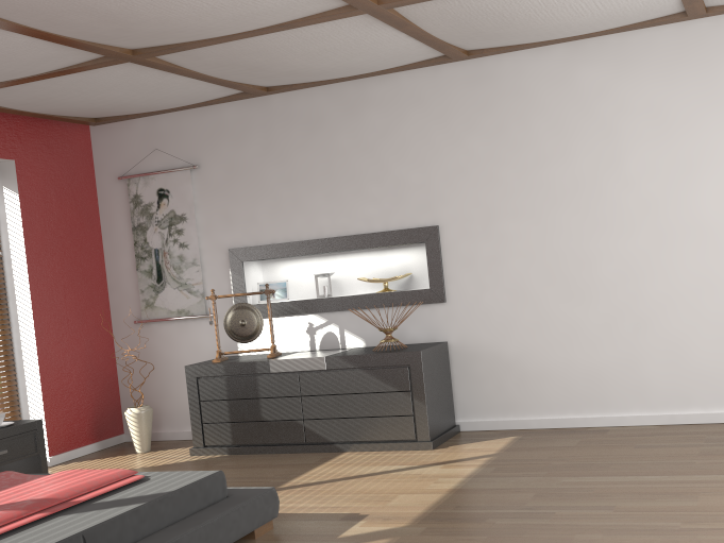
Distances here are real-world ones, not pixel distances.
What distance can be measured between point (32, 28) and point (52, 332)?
2862mm

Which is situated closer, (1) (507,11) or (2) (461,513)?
(2) (461,513)

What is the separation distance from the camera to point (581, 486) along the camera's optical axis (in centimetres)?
441

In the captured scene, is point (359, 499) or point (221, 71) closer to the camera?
point (359, 499)

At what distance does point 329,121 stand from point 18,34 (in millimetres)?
2418

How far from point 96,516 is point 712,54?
4.21m

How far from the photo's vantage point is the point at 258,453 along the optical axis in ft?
20.2

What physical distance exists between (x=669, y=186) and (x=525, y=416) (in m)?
1.70

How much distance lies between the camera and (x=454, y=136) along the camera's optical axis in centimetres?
613

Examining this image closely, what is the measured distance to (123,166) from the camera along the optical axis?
7.19 meters

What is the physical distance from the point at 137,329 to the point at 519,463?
340cm

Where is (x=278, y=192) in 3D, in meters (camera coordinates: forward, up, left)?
(6.68, 0.55, 0.58)

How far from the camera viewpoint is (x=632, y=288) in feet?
18.7

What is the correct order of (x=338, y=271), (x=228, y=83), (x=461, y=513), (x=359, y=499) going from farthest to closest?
1. (x=338, y=271)
2. (x=228, y=83)
3. (x=359, y=499)
4. (x=461, y=513)

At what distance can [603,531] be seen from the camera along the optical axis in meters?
3.66

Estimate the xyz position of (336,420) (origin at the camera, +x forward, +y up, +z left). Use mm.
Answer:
(5940, -939, 159)

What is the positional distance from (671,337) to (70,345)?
13.6ft

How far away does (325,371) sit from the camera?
19.6 feet

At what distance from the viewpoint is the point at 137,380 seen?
7.24m

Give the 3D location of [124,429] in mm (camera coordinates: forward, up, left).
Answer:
(7304, -1213, 1807)

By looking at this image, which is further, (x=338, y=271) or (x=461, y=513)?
(x=338, y=271)

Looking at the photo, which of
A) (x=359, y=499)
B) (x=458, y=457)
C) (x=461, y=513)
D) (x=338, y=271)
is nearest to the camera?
(x=461, y=513)

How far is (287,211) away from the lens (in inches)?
262
